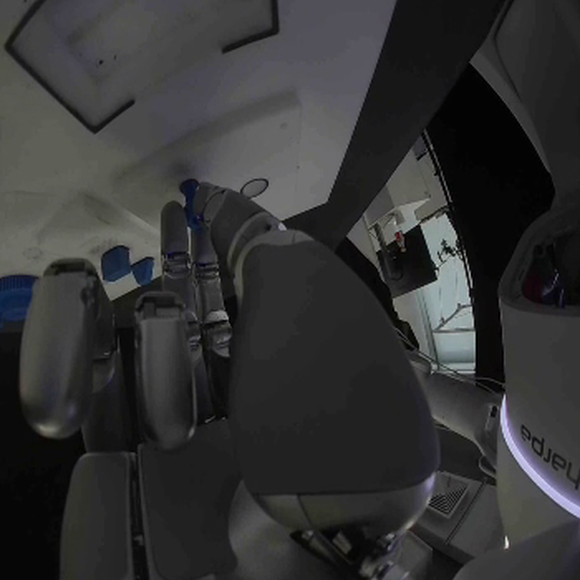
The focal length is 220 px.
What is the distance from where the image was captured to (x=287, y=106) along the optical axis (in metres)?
0.100

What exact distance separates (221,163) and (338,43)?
0.081 meters

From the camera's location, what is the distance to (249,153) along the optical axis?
121 millimetres

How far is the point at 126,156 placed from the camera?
8.3cm

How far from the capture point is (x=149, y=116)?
72 millimetres

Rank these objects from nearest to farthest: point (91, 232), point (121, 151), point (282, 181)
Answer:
point (121, 151)
point (91, 232)
point (282, 181)

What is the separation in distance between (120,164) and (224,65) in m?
0.066

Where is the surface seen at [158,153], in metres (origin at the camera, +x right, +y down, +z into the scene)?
(-0.064, -0.055, 0.090)

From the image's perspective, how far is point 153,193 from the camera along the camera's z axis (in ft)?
0.368

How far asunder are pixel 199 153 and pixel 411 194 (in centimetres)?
176.9

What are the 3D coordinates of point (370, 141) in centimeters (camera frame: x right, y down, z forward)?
(7.3, -10.1, 17.4)

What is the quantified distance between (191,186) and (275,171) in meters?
0.062

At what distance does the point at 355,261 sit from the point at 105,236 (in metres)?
1.503

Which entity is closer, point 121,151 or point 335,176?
point 121,151

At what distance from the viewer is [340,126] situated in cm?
14.0

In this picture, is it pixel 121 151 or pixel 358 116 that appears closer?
pixel 121 151

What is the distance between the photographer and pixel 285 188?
0.183 meters

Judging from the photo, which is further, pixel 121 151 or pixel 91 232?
pixel 91 232

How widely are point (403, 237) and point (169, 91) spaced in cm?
180.1

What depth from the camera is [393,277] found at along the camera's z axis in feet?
6.003

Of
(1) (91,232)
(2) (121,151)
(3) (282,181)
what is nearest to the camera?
(2) (121,151)

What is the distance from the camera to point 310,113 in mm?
116

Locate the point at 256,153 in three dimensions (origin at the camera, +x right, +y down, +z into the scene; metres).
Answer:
(-0.019, -0.065, 0.123)
